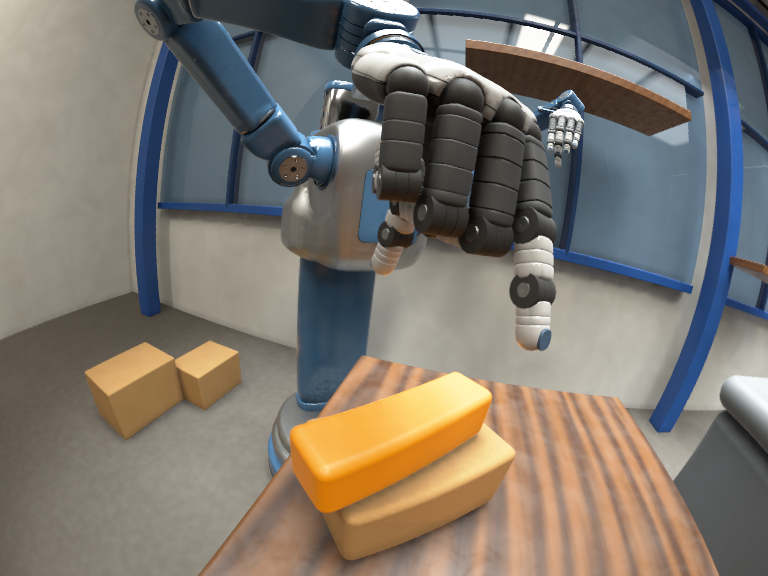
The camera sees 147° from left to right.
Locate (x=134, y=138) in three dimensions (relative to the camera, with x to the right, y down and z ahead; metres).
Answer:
(-2.715, -1.627, 2.153)

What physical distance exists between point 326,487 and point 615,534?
38.5 centimetres

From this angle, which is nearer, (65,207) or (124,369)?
(124,369)

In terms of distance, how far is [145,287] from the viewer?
2.067m

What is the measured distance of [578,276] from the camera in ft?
5.130

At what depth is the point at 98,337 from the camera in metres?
1.608

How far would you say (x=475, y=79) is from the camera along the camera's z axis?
120 mm

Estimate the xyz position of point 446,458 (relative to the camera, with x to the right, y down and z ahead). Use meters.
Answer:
(0.062, 0.169, 0.259)

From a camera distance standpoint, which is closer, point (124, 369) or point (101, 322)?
point (124, 369)

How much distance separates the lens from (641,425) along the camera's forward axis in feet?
4.627

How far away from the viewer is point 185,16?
0.241m

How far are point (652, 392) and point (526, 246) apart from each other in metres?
2.595

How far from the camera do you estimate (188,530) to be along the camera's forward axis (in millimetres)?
653

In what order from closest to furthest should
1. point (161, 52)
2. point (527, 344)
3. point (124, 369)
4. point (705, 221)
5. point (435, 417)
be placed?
point (527, 344) < point (435, 417) < point (124, 369) < point (705, 221) < point (161, 52)

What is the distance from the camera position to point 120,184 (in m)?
2.169

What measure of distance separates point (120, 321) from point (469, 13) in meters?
3.581

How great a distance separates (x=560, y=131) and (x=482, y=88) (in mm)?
763

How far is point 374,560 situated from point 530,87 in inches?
65.18

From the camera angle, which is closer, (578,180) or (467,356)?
(578,180)

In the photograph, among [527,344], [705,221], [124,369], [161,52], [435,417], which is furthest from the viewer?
[161,52]

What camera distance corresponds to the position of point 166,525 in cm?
63.0

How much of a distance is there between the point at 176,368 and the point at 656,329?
3028 mm

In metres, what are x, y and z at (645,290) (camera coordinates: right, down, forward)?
(1.736, 0.017, 1.449)
